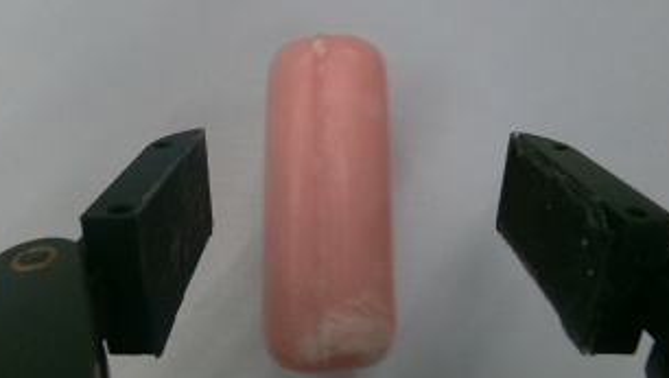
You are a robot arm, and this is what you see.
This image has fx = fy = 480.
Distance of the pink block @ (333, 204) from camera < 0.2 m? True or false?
True.
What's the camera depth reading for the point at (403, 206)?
About 0.160 m.
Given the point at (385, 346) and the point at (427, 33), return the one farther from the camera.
The point at (427, 33).
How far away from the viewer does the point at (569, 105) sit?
About 0.169 m.
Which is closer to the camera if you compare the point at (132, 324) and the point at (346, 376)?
The point at (132, 324).
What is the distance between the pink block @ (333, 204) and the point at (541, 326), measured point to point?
About 0.094 m.
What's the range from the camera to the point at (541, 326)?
About 0.156 m.
